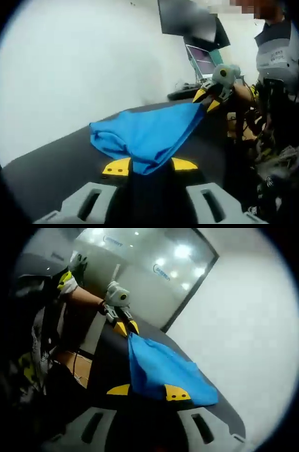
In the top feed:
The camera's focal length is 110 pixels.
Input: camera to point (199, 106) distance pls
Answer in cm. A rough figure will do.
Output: About 25 cm from the camera.
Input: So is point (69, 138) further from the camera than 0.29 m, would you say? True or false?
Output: true
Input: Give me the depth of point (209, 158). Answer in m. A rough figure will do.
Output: I'd estimate 0.11 m.
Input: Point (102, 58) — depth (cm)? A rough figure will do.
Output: I'd say 71 cm.
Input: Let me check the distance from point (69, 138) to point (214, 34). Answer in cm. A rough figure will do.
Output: It's about 125 cm.
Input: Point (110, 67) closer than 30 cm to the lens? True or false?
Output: false
